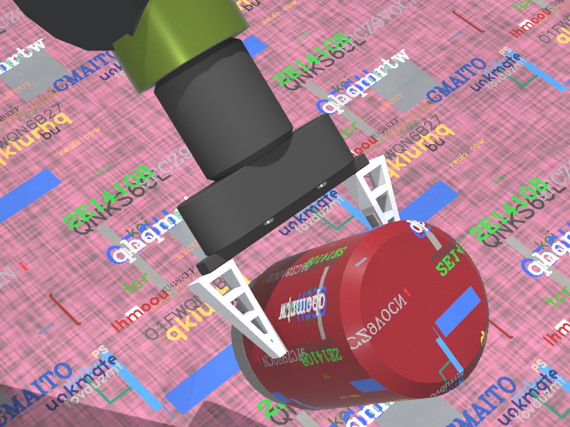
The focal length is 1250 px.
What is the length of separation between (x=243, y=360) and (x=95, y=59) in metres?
0.56

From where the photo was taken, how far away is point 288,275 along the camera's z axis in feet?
1.88

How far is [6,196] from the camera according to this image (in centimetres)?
101.7

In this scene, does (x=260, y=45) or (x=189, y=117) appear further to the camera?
(x=260, y=45)

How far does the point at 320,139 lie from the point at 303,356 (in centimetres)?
10.1

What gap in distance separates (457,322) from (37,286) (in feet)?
1.64

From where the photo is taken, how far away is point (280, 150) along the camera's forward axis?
56.4 centimetres

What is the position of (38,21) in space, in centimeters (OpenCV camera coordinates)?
(-11.2, -8.7, 57.0)

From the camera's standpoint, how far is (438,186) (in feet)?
3.38

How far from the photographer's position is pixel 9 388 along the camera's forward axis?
2.988 ft

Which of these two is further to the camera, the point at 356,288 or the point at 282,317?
the point at 282,317

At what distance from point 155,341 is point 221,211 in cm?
40.8

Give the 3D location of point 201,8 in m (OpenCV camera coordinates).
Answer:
(-0.036, -0.089, 0.543)

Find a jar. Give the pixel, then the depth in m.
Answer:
(369, 320), 0.518 m

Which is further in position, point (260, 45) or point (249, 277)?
point (260, 45)

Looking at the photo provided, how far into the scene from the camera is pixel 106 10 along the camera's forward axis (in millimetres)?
539

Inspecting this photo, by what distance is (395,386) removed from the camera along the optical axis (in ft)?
1.72

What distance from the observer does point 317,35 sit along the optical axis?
1.13 metres
